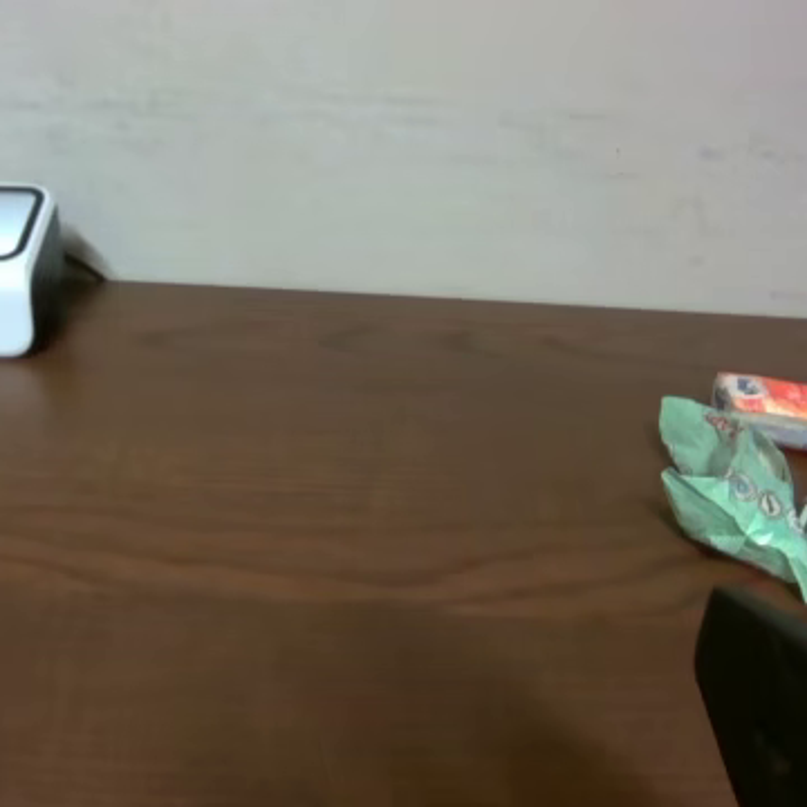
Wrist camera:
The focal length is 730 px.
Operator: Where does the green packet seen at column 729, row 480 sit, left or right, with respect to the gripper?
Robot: right
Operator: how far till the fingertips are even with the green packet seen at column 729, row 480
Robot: 0.245 m
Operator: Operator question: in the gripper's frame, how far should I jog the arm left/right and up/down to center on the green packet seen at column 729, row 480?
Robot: right 0.209 m and down 0.117 m
